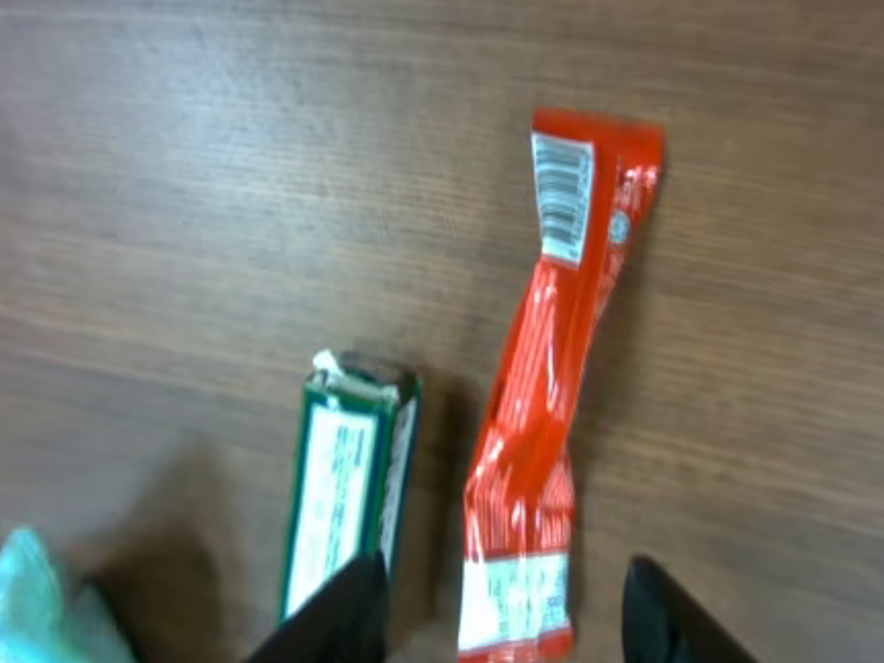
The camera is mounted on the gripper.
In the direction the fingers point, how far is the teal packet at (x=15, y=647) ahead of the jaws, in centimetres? 5.2 centimetres
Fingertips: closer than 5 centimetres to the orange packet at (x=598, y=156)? no
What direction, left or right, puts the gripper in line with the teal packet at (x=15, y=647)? left
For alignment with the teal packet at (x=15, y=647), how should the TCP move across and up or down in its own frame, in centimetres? 12.9 centimetres to the left, then 7.5 centimetres down
